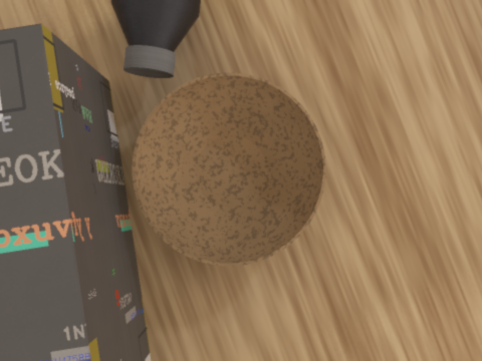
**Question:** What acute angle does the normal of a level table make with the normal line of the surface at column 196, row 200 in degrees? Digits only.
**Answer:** 34

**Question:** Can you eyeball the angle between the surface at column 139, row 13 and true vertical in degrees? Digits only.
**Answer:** 58

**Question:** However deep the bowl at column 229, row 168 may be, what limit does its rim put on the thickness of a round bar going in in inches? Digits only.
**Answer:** 4.3

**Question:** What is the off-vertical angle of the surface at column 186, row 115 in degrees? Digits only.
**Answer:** 46

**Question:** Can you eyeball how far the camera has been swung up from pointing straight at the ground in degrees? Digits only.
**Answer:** 2

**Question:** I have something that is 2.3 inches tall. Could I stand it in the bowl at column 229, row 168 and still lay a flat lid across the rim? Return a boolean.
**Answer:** false

